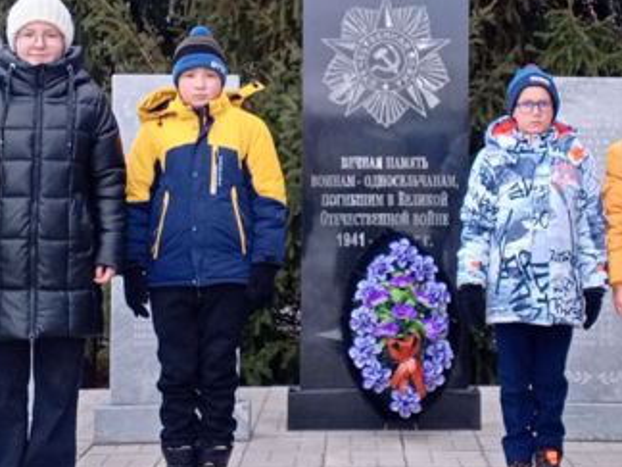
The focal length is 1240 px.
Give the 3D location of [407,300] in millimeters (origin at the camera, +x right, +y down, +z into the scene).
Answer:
(483, 330, 6176)

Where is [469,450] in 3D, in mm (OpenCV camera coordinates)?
(744, 1010, 5864)

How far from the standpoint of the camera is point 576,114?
6.24 metres

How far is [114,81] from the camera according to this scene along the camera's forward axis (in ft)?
19.7

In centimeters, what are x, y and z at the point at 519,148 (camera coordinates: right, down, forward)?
(82, -33, 482)

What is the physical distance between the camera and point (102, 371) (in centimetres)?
989

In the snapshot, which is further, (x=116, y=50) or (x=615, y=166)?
(x=116, y=50)

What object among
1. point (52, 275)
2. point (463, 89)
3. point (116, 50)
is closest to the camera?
point (52, 275)

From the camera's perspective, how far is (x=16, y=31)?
14.3ft

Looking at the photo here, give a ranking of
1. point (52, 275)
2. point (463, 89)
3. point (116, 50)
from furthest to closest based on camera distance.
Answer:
point (116, 50) → point (463, 89) → point (52, 275)

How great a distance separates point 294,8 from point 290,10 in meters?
0.03

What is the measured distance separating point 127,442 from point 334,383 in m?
1.06

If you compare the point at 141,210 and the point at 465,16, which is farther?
the point at 465,16

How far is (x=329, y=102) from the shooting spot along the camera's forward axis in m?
6.28

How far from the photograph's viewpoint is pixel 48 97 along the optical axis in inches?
171

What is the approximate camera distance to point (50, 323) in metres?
4.28

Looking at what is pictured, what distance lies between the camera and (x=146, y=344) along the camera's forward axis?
20.3 feet

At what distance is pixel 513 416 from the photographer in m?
4.94

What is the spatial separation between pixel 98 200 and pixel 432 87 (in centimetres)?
240

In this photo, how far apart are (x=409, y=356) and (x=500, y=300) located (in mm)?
1519

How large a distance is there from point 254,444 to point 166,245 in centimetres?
173

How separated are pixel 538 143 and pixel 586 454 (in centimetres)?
176

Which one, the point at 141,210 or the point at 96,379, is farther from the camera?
the point at 96,379
